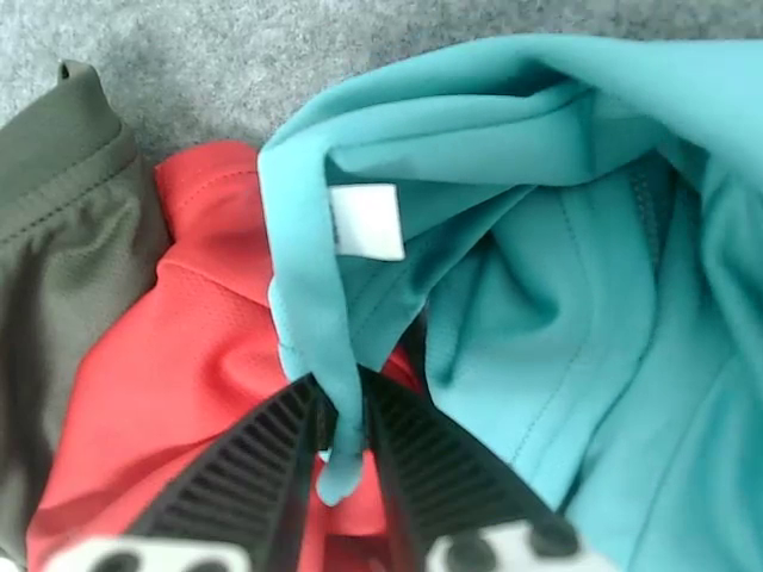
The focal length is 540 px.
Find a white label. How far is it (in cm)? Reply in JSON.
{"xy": [366, 213], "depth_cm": 10.2}
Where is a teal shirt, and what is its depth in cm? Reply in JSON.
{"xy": [576, 175], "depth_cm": 12.2}
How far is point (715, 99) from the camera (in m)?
0.093
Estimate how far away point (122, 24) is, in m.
0.182
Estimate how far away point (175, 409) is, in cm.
14.3
